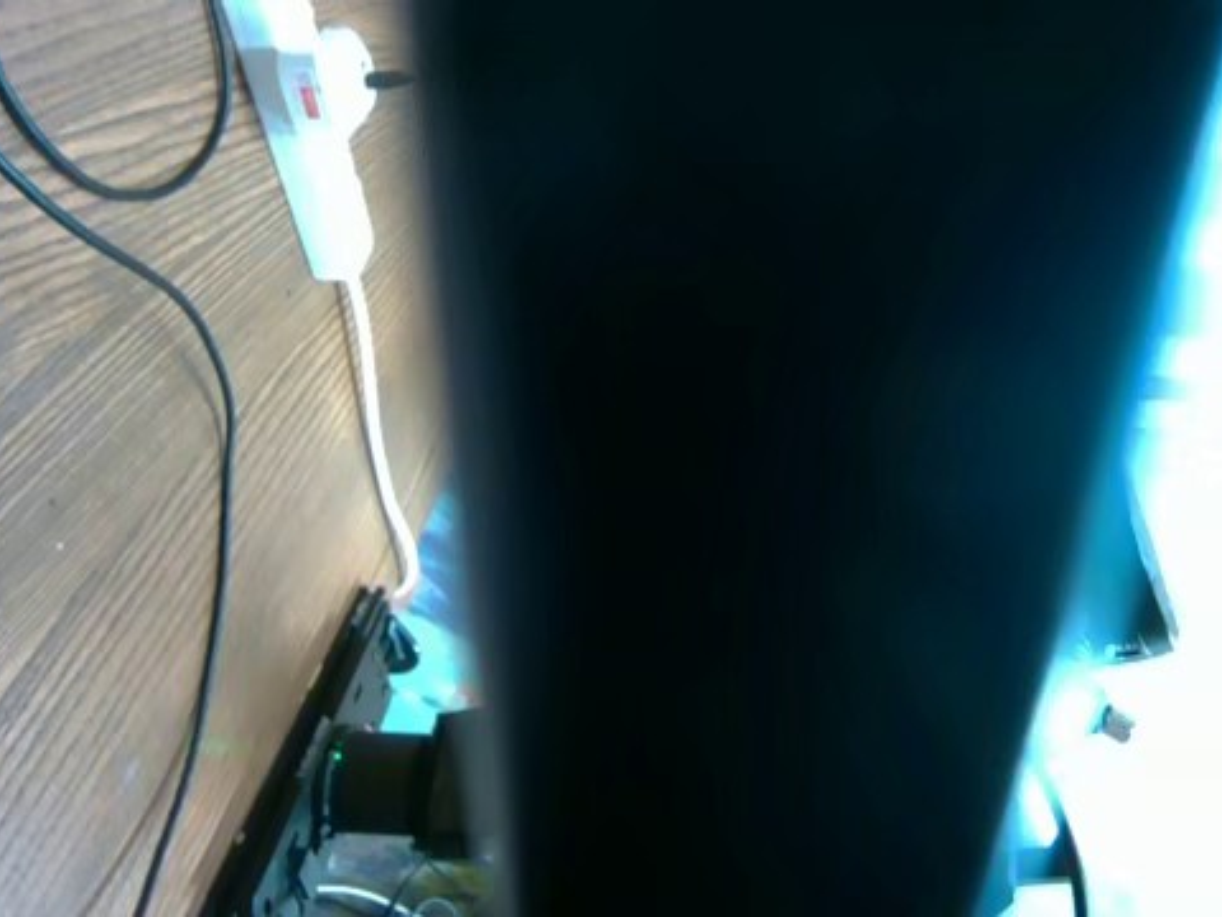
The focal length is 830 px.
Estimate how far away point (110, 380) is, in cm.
36.3
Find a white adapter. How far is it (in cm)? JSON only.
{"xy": [309, 64], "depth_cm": 45.2}
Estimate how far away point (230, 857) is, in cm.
45.8
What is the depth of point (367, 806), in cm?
49.5
